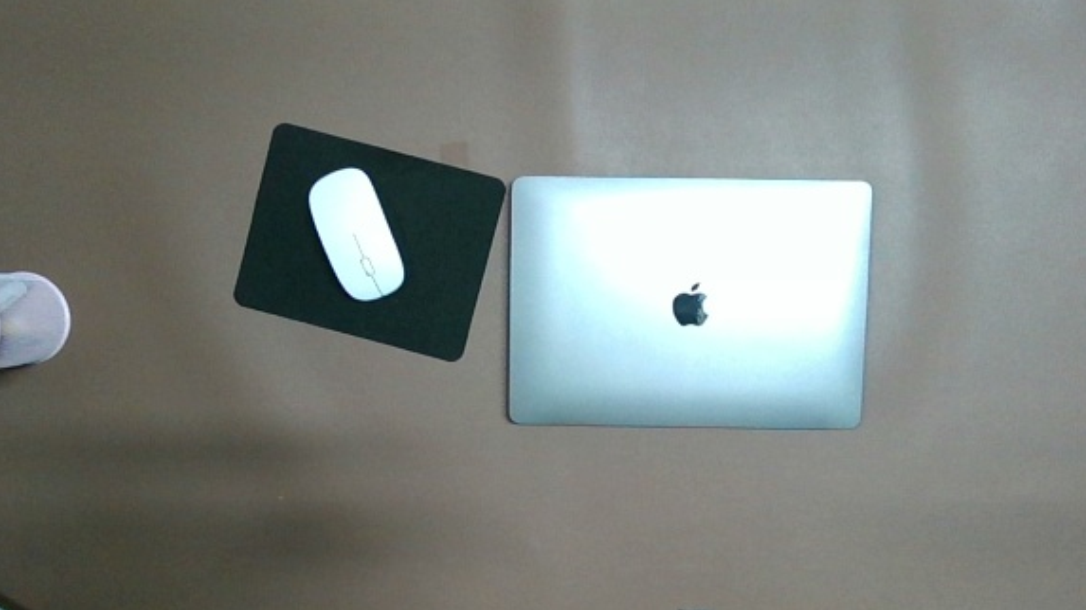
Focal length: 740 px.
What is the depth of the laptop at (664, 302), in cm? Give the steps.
Actual size ≈ 30.1 cm
Opposite edges: (510, 300), (864, 305)
Size in the image = √((864 − 510)² + (305 − 300)²) = 354 px
Distance = focal length × actual size / size in the image = 740 × 30.1 / 354 = 62.9 cm
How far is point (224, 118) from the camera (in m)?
0.630
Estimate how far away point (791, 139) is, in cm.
61.8
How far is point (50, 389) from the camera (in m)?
0.652
